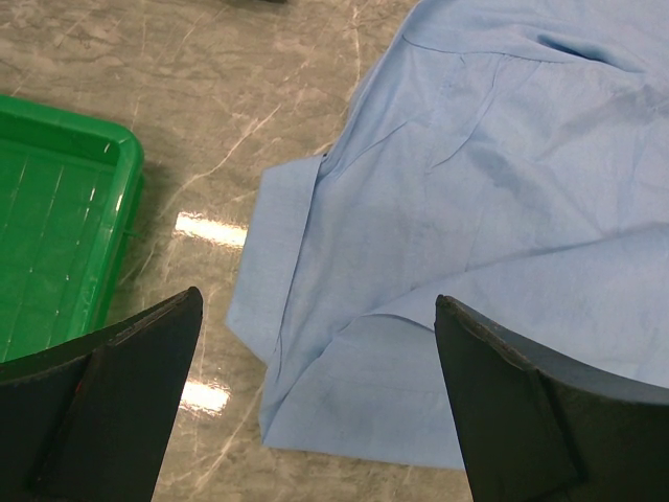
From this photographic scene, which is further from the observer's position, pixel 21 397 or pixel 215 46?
pixel 215 46

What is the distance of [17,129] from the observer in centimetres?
27.3

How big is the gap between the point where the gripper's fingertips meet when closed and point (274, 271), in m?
0.15

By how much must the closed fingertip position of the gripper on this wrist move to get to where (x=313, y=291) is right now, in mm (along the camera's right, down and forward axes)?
(-9, 10, 157)

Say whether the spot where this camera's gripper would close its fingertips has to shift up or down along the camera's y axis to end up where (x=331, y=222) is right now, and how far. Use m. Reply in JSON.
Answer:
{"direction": "up", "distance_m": 0.041}

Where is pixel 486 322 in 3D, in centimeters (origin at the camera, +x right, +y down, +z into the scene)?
(4.3, 1.9, 11.3)

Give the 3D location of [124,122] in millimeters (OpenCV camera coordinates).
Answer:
(-161, -101, 314)

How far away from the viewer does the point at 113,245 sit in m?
0.25

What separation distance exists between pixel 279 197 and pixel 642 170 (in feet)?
1.09

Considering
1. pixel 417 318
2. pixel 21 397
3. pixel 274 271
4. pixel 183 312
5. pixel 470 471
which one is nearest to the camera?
pixel 21 397

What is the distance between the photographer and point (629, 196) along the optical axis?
1.203 feet

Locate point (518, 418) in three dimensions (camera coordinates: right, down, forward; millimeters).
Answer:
(38, 34, 83)

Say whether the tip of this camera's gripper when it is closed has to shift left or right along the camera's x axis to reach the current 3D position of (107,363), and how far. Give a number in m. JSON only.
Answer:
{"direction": "left", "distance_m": 0.044}

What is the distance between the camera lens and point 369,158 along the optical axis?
0.34m

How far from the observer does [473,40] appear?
355 mm

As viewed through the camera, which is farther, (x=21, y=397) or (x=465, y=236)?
(x=465, y=236)

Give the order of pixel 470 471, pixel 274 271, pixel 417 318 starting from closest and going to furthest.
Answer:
pixel 470 471 → pixel 274 271 → pixel 417 318

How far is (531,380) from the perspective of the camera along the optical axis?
7.8 cm

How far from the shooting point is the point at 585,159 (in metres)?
0.36

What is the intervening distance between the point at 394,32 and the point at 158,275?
28.0 centimetres

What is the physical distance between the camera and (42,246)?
298mm

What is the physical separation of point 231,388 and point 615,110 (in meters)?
0.40

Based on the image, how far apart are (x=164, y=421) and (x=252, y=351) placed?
194 mm

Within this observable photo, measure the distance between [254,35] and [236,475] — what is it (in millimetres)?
346

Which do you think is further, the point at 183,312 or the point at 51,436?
the point at 183,312

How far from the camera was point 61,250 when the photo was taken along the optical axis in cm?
29.9

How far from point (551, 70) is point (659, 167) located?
143 mm
